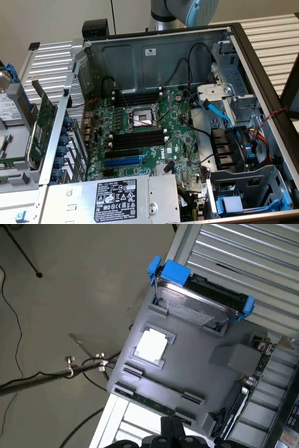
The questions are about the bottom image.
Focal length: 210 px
How far is the grey fixture tray at 197,368 away from the square silver chip at 153,345? Measure in centimetres. No need to be exact. Say it as you would aloud. Answer: Nine centimetres
Which of the surface at 10,424 and the ram at 150,401 is at the greater distance from the camera? Answer: The surface at 10,424
Which of the blue caddy at 175,272 and the surface at 3,298 is at the greater distance from the camera? Answer: The surface at 3,298
What is the distance between the tripod leg at 42,378 and the ram at 150,401, measured point to point? Measure in centimetres. No need to be exact. Say it as you would aloud. Answer: Twenty-three centimetres
Distance of the grey fixture tray at 197,368 from the lens? Measure in centimetres. No need to be exact. Say it as you would aloud. Answer: Thirty-six centimetres
The tripod leg at 42,378 closer than the square silver chip at 153,345? Answer yes or no. Answer: No
need distance the surface at 264,268 to the blue caddy at 175,272
Measure in centimetres. No need to be exact. Say it as you would aloud. Answer: Twenty-four centimetres
Check if the surface at 227,322 is closer to camera than the surface at 214,239. Answer yes or no. Answer: Yes
